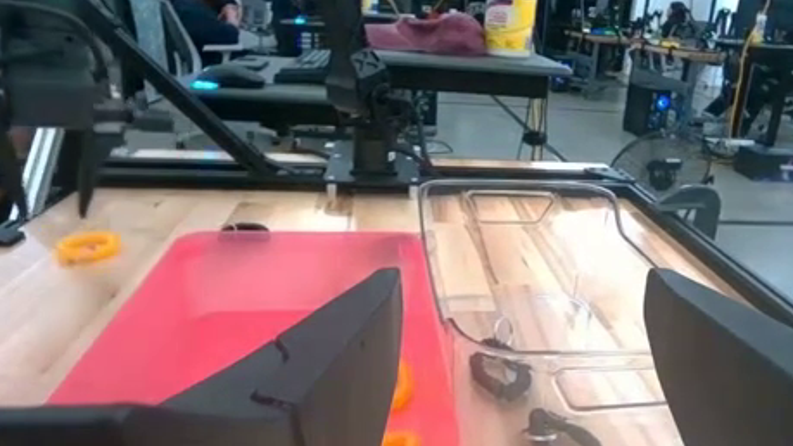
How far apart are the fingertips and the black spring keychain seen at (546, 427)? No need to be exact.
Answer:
28 cm.
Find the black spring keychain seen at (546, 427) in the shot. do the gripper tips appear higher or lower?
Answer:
Higher.
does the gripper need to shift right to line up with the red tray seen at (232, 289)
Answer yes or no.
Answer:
No.
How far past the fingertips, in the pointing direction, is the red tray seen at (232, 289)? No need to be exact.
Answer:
29 cm.
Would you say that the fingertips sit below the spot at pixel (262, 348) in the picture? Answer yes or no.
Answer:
No.
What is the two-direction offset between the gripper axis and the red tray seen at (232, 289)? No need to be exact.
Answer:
20 cm left, 17 cm down.
